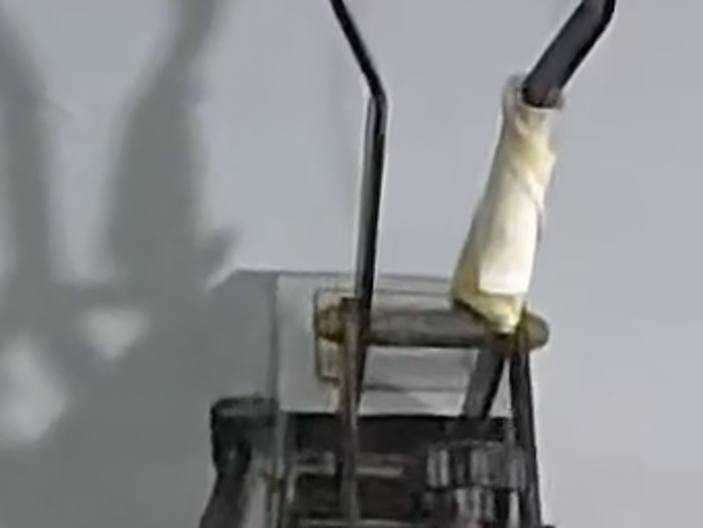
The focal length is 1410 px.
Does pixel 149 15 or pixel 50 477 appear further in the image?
pixel 50 477

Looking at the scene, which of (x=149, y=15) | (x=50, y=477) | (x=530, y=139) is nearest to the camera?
(x=530, y=139)

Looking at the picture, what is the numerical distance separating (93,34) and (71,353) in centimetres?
19.6

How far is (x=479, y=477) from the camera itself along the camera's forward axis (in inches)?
21.35

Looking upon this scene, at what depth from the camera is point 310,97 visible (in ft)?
2.69

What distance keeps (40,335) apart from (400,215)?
0.763 feet

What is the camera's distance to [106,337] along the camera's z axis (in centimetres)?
87.7

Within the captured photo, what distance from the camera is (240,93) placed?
824 mm

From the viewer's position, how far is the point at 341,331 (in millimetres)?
635

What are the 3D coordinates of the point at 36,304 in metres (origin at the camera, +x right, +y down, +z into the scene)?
(-0.190, 0.025, 0.877)

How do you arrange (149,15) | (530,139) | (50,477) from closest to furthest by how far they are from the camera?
(530,139)
(149,15)
(50,477)

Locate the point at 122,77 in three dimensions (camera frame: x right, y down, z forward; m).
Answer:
(-0.129, -0.105, 0.828)

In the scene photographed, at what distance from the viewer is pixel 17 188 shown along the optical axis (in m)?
0.86

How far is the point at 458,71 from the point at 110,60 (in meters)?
0.20

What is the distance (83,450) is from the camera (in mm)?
893

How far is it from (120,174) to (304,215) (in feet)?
0.36

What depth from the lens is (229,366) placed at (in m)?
0.86

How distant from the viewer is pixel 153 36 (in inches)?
32.17

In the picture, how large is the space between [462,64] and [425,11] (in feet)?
0.12

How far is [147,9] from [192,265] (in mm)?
150

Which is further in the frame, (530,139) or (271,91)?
(271,91)

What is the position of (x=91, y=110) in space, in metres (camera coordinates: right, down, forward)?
(-0.148, -0.087, 0.836)
